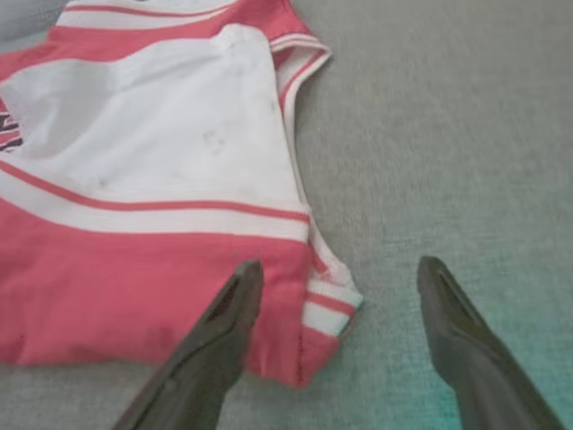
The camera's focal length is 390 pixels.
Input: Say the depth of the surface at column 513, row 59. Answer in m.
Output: 0.169
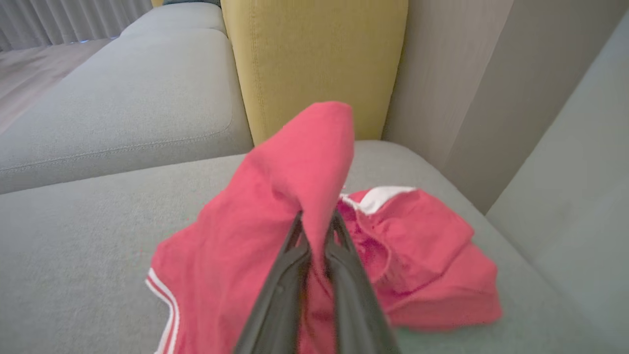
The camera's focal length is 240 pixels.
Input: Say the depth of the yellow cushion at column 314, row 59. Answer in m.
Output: 0.416
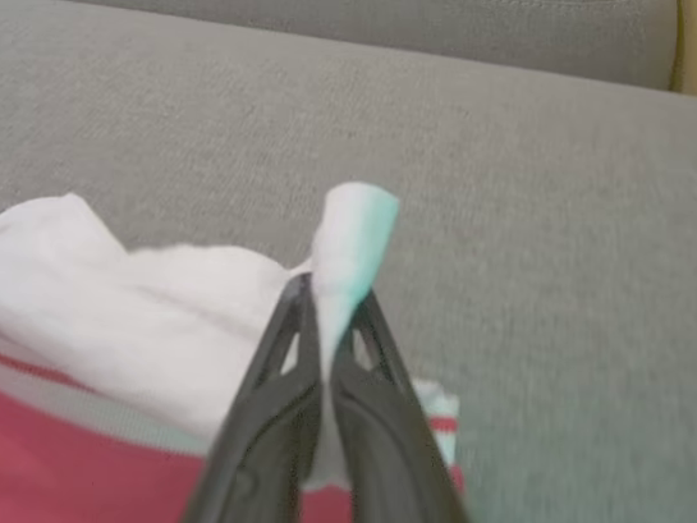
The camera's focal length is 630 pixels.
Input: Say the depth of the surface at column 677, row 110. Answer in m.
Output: 0.284
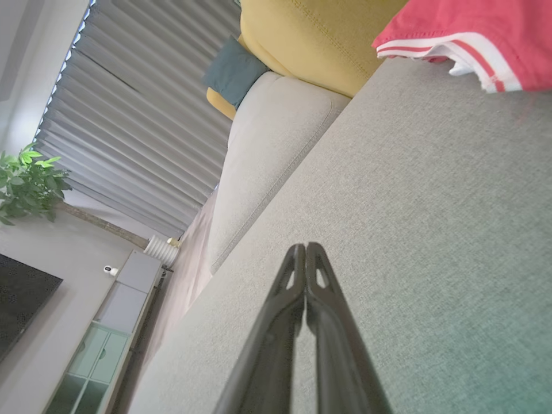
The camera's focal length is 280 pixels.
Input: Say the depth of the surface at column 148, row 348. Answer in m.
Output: 2.397
